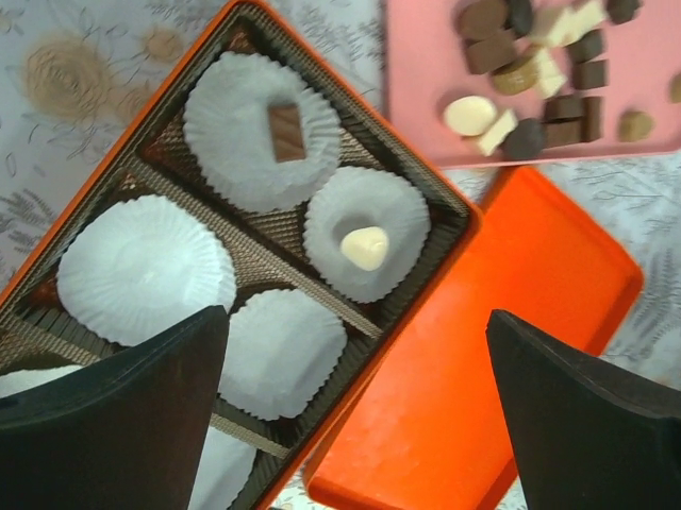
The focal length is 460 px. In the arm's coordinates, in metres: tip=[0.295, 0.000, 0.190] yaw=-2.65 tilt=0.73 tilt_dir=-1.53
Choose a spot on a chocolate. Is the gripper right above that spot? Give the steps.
Chocolate: at (286, 133)
Going straight down, the gripper lands at: (273, 235)
Gap right in the picture ≈ 0.011 m
Gap up in the picture ≈ 0.065 m
Picture right, in the arm's axes = (cos(yaw), sin(yaw)) = (cos(-2.65), sin(-2.65)) = (-0.882, -0.472)
Picture up, in the arm's axes = (-sin(yaw), cos(yaw)) = (0.472, -0.882)
Move = gap right × picture right + gap up × picture up = 0.011 × (-0.882, -0.472) + 0.065 × (0.472, -0.882) = (0.021, -0.063) m
Target = tip + move = (0.295, 0.000) + (0.021, -0.063) = (0.316, -0.063) m
Length of the move = √(0.021² + (-0.063)²) = 0.066 m
Lined up (within 0.02 m)? 0.066 ≥ 0.02, so no
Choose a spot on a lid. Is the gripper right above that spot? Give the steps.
Lid: at (544, 268)
Going straight down, the gripper lands at: (273, 235)
Gap right in the picture ≈ 0.242 m
Gap up in the picture ≈ -0.047 m
Picture right, in the arm's axes = (cos(yaw), sin(yaw)) = (cos(-2.65), sin(-2.65)) = (-0.882, -0.472)
Picture up, in the arm's axes = (-sin(yaw), cos(yaw)) = (0.472, -0.882)
Move = gap right × picture right + gap up × picture up = 0.242 × (-0.882, -0.472) + (-0.047) × (0.472, -0.882) = (-0.236, -0.073) m
Target = tip + move = (0.295, 0.000) + (-0.236, -0.073) = (0.059, -0.073) m
Length of the move = √((-0.236)² + (-0.073)²) = 0.247 m
Lined up (within 0.02 m)? 0.247 ≥ 0.02, so no
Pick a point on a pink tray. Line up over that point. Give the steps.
Pink tray: at (660, 45)
Going straight down, the gripper lands at: (273, 235)
Gap right in the picture ≈ 0.337 m
Gap up in the picture ≈ 0.145 m
Picture right, in the arm's axes = (cos(yaw), sin(yaw)) = (cos(-2.65), sin(-2.65)) = (-0.882, -0.472)
Picture up, in the arm's axes = (-sin(yaw), cos(yaw)) = (0.472, -0.882)
Move = gap right × picture right + gap up × picture up = 0.337 × (-0.882, -0.472) + 0.145 × (0.472, -0.882) = (-0.229, -0.287) m
Target = tip + move = (0.295, 0.000) + (-0.229, -0.287) = (0.066, -0.287) m
Length of the move = √((-0.229)² + (-0.287)²) = 0.367 m
Lined up already (within 0.02 m)? 0.367 ≥ 0.02, so no
